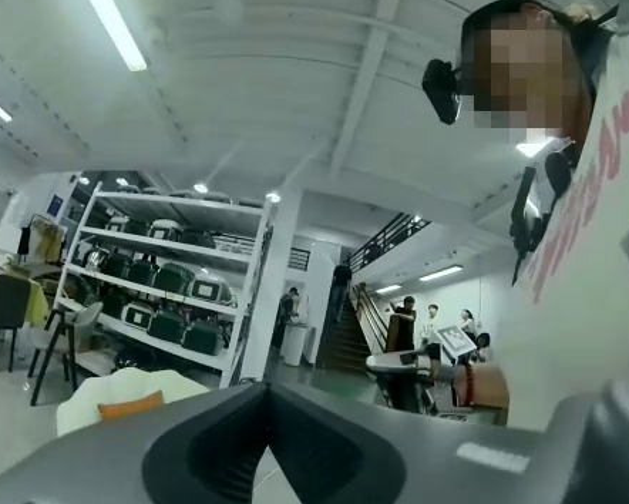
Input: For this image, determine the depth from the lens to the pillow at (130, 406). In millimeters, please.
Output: 625 mm
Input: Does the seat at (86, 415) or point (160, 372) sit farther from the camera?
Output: Point (160, 372)
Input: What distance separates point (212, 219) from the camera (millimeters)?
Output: 1995 mm
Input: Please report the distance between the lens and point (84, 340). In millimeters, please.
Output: 1193 mm
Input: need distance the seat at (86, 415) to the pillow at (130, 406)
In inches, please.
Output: 9.0 in
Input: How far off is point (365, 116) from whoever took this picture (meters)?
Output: 1.866 m
